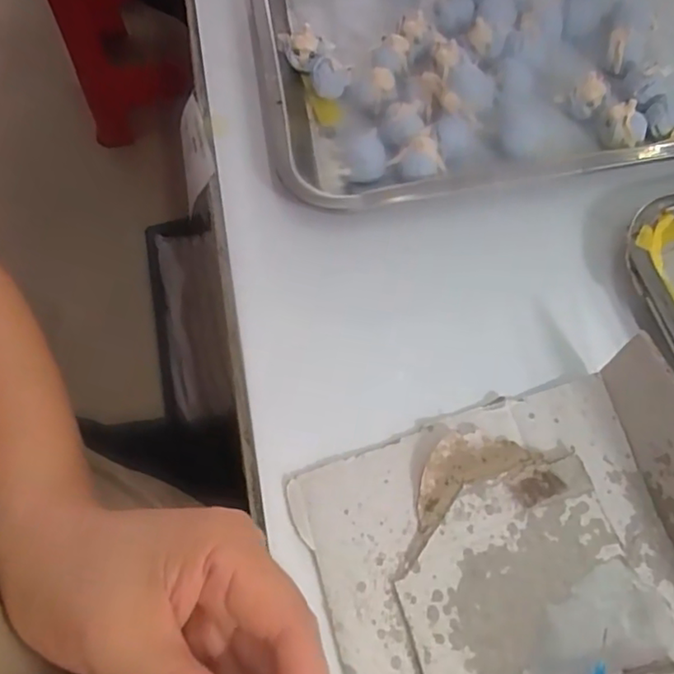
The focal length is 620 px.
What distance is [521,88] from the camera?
391 millimetres

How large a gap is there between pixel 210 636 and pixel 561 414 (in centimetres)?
18.7

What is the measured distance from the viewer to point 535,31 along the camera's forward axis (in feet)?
1.30

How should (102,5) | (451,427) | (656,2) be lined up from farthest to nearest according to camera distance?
(102,5) > (656,2) > (451,427)

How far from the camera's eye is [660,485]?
0.27 m

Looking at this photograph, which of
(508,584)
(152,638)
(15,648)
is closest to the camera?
(152,638)

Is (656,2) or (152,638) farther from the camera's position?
(656,2)

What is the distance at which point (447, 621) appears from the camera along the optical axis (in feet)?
0.86

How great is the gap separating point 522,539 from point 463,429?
0.187ft

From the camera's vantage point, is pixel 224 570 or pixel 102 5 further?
pixel 102 5

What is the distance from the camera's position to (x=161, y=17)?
4.111ft

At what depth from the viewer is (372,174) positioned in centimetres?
37.3

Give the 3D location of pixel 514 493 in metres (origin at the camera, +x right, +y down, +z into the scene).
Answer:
(0.083, 0.073, 0.285)

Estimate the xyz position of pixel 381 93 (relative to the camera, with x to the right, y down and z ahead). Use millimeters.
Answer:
(29, -152, 389)

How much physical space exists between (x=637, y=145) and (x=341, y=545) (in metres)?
0.29

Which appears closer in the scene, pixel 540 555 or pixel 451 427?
pixel 540 555

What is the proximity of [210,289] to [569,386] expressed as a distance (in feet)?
3.44

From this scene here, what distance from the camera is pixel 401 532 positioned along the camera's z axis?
0.931 ft

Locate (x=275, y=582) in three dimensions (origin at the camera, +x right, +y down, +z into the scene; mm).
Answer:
(-19, 78, 201)

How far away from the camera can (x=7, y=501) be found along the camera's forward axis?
0.770 ft

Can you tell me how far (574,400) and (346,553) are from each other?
13.3cm

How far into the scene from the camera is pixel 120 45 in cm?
137.2

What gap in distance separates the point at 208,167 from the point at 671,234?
0.28 meters
